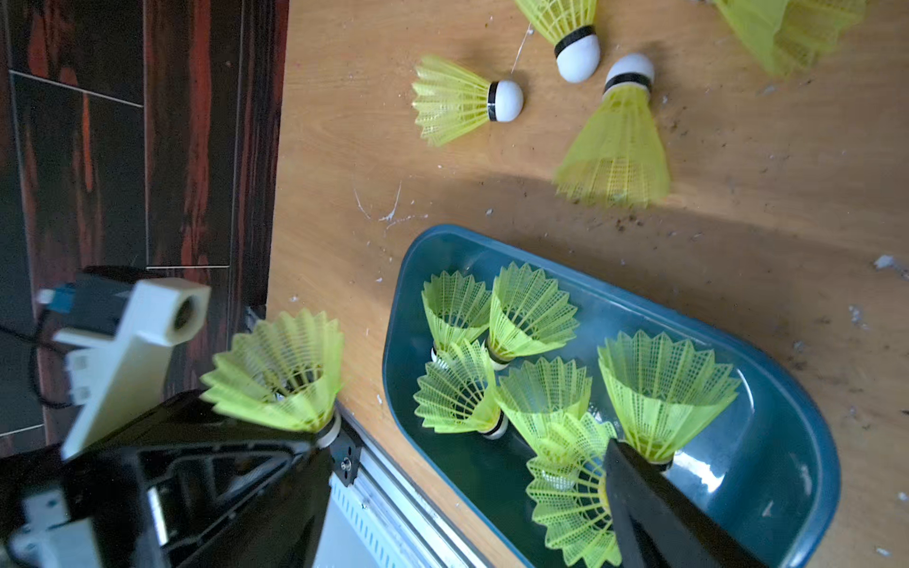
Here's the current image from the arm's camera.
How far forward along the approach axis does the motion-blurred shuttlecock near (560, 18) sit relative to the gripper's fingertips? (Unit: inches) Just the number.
7.6
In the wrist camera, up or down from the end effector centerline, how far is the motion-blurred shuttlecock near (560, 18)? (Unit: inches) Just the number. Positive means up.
5.4
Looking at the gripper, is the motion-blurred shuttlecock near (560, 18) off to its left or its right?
right
